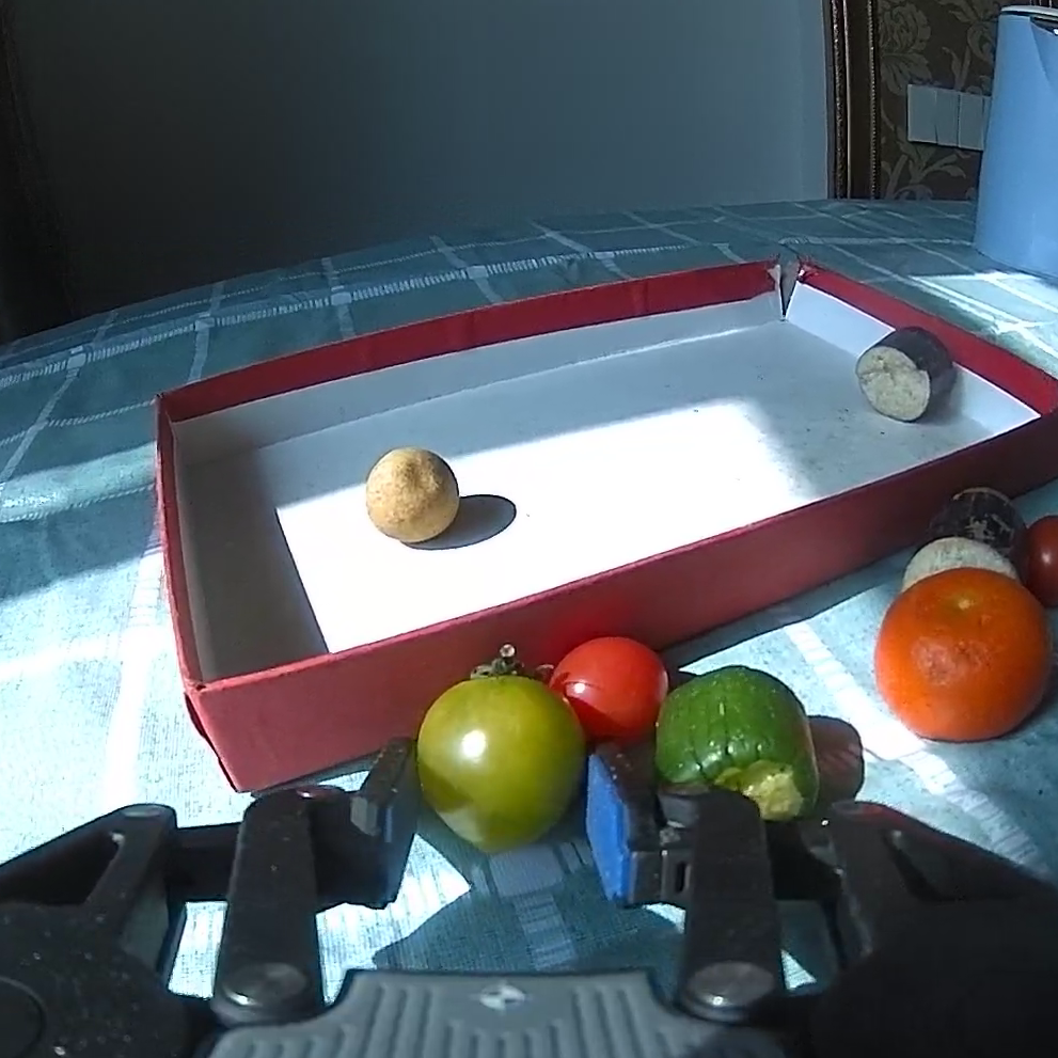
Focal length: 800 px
For reaching the green fruit at (x=732, y=726), does the red box at (x=691, y=461) go up or down in the picture?
a. up
b. down
b
What camera-frame translation would place the red box at (x=691, y=461) exactly where the green tomato at (x=501, y=751) is (left/right, up/down, forward/back)?
a. 69 mm to the left, then 70 mm up, then 138 mm back
b. 69 mm to the left, then 70 mm down, then 138 mm back
c. 69 mm to the right, then 70 mm down, then 138 mm back
d. 69 mm to the right, then 70 mm up, then 138 mm back
b
Along the horizontal axis of the image, is the green tomato at (x=501, y=751) left or right of the green fruit at (x=732, y=726)?
a. left
b. right
a
Suppose the fingers open to 80 mm. Is the green tomato at (x=501, y=751) narrow enough to slip between them?
a. No
b. Yes
b
